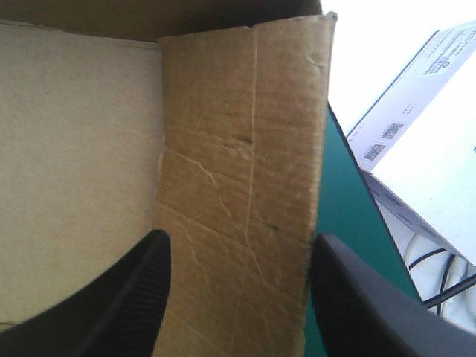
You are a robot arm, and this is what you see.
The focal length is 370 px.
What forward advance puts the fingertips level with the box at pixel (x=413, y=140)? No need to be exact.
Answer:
5in
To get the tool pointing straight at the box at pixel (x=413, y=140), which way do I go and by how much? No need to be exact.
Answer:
right 4in, up 0in
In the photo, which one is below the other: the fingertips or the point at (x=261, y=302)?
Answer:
the point at (x=261, y=302)
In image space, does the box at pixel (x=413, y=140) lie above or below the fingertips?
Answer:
above
